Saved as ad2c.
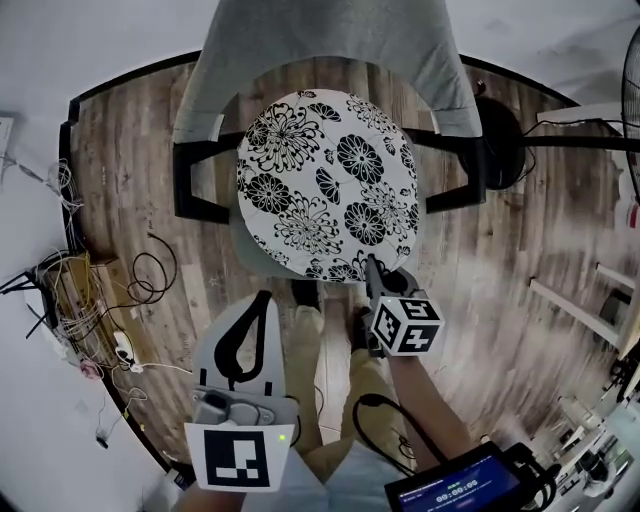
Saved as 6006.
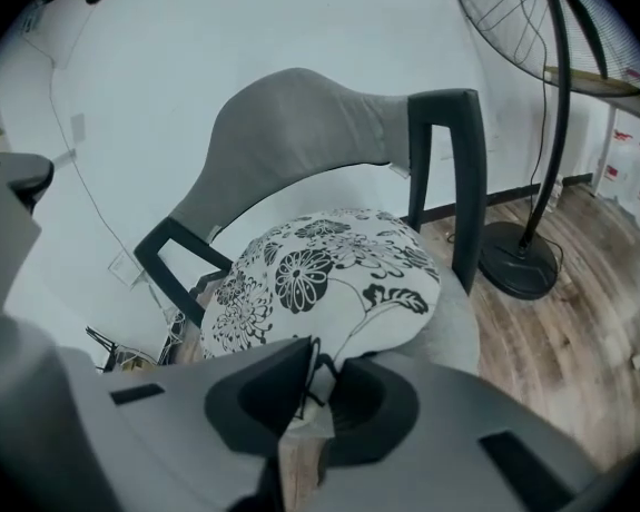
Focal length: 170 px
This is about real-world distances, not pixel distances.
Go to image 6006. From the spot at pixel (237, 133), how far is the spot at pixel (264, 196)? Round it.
0.17 m
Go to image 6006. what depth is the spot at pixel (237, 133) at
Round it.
0.32 m
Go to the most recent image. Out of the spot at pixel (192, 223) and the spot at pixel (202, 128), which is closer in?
The spot at pixel (192, 223)
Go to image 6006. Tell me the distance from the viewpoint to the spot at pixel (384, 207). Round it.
0.83 m
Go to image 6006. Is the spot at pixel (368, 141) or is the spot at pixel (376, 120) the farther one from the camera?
The spot at pixel (368, 141)
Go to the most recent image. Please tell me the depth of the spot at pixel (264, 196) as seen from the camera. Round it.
0.40 m
